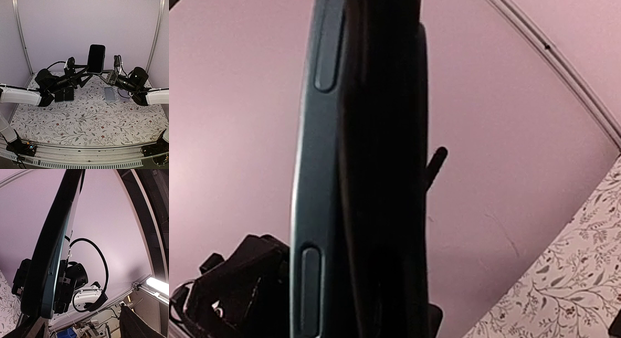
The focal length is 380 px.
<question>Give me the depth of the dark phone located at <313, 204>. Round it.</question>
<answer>approximately 6 centimeters</answer>
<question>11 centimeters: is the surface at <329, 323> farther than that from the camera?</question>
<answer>no</answer>
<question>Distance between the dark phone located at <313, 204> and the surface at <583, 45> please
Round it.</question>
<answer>approximately 75 centimeters</answer>
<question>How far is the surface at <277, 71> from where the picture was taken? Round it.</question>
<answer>approximately 71 centimeters</answer>
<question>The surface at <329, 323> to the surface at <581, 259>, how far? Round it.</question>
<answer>approximately 62 centimeters</answer>
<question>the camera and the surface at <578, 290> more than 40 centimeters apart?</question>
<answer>yes</answer>
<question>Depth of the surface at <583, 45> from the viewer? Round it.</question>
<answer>approximately 66 centimeters</answer>
